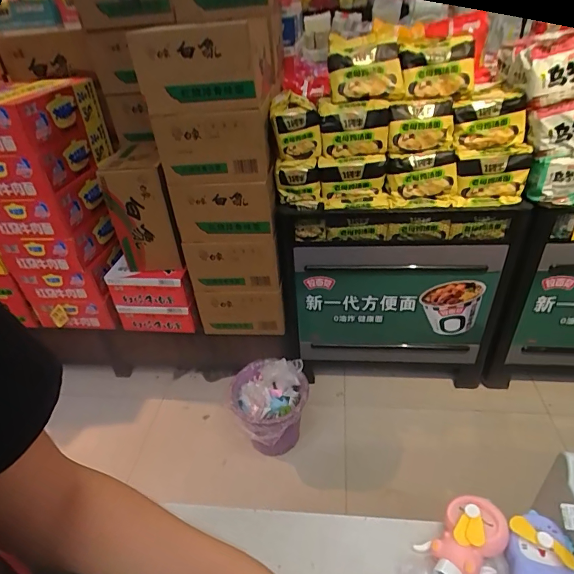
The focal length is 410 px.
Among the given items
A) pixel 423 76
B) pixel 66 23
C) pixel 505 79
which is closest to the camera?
pixel 423 76

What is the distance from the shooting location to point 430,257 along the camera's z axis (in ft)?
4.59

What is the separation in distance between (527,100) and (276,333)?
1148 millimetres

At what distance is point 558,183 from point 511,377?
2.575ft

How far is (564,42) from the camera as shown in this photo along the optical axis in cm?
114.7

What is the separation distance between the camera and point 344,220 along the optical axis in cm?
136.9

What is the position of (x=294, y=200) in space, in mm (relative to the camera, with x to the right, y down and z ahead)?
(27, -294, 1390)

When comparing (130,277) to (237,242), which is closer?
(237,242)

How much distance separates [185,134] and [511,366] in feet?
4.80

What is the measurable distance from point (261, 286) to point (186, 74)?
28.41 inches

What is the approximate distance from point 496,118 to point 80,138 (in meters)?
1.41

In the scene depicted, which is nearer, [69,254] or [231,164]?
[231,164]

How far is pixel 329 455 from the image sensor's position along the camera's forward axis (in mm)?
1479

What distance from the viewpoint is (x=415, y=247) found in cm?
139.1

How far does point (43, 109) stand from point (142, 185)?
0.38 m

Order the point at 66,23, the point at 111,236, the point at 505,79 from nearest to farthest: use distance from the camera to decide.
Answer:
the point at 505,79 → the point at 111,236 → the point at 66,23

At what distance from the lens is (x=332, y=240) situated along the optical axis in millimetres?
1407

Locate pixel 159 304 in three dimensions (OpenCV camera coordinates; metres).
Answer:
(-0.497, 0.068, 1.599)

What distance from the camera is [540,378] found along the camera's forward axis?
1.62 m

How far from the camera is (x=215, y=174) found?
1.28 metres

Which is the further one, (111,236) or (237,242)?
(111,236)

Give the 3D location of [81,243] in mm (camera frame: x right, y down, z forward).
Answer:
(-755, -158, 1502)

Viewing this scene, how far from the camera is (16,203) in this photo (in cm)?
138.8
